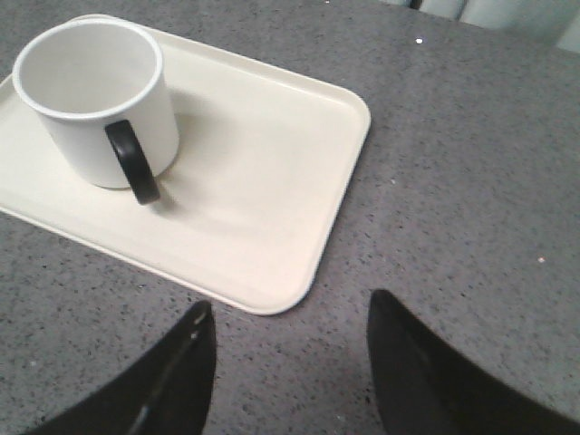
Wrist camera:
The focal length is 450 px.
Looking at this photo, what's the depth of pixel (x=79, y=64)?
That's 31.8 cm.
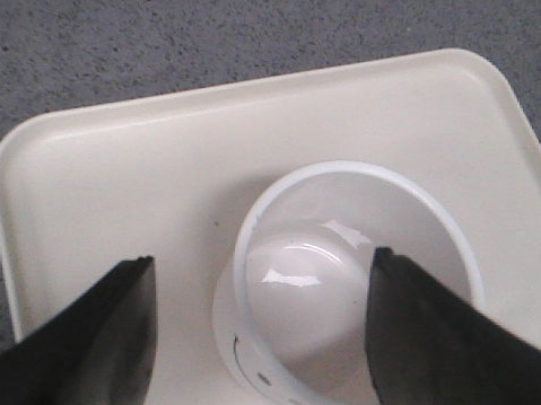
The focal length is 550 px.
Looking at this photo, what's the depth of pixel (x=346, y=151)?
That's 31.7 cm.
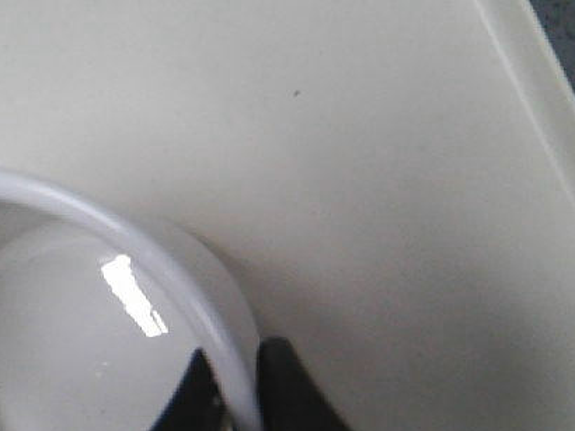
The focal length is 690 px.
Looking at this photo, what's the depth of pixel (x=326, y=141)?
That's 20.9 cm.
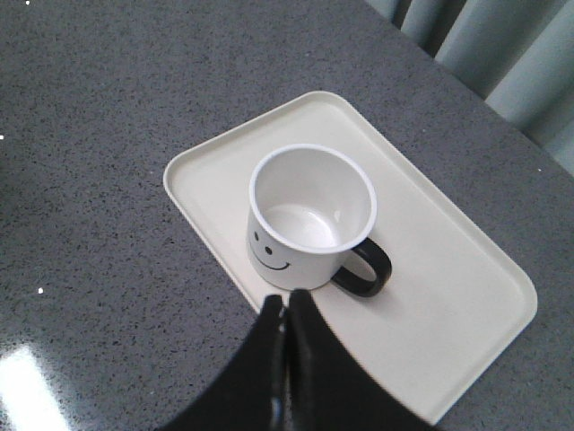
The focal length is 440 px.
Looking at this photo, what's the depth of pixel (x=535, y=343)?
That's 38.1 cm.
